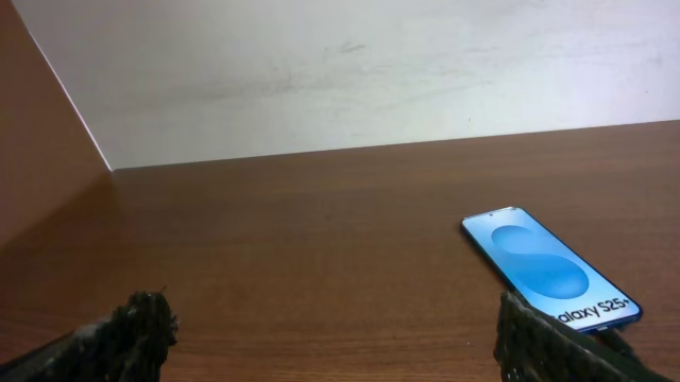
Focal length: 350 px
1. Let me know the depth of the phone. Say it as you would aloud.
two hundred ninety-one millimetres
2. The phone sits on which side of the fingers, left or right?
right
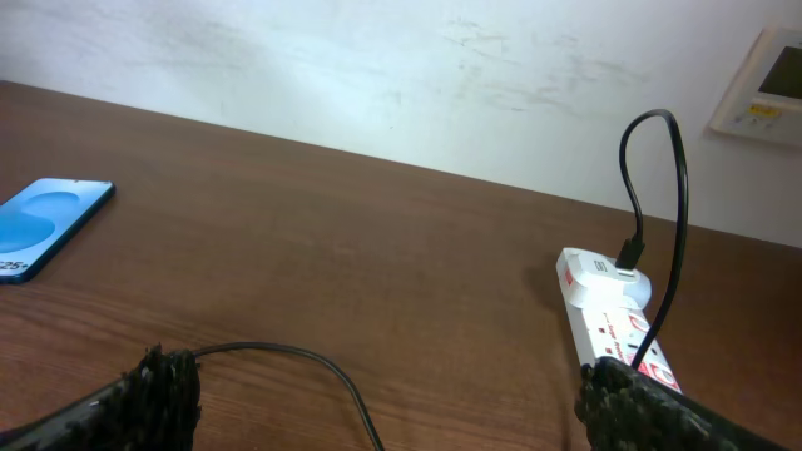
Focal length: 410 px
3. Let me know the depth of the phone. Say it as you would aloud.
three hundred seventy-nine millimetres
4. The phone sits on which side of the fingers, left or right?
left
